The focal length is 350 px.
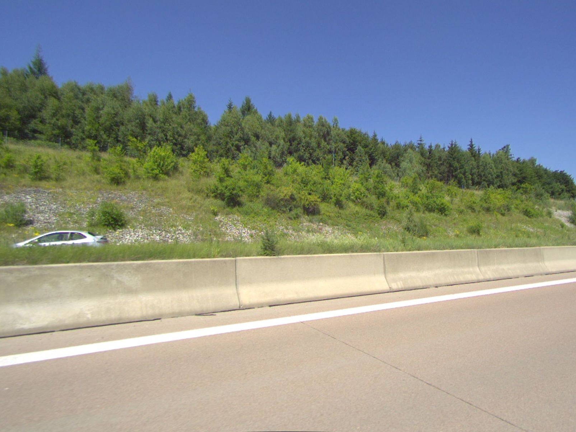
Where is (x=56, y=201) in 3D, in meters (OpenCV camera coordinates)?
(-18.85, -1.13, 28.95)

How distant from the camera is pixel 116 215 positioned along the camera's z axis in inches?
1084

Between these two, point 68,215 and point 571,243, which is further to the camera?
point 68,215

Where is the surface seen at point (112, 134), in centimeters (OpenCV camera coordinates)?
(-2551, -1143, 5180)

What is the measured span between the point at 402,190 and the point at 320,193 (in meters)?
17.1

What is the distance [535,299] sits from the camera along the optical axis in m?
6.91

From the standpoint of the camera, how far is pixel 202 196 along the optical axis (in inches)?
1442

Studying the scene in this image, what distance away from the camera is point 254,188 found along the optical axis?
38947 mm

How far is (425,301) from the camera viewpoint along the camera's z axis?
6558 millimetres

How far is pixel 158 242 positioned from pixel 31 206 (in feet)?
87.4

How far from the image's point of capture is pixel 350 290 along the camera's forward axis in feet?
23.5

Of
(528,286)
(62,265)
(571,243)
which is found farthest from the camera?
(571,243)

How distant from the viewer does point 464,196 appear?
65284mm

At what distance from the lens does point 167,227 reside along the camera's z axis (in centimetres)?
2915

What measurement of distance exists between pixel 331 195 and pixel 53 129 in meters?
38.4

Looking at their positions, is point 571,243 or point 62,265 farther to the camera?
point 571,243

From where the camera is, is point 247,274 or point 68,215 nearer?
point 247,274

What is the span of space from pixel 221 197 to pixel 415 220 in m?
23.3

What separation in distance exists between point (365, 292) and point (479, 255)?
451 centimetres

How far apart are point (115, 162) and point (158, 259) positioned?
34.6 metres

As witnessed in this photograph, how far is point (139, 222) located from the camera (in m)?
29.0

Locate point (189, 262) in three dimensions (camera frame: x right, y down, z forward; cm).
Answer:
(-159, 72, 572)

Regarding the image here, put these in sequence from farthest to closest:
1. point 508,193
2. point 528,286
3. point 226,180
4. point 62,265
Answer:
point 508,193 > point 226,180 > point 528,286 > point 62,265
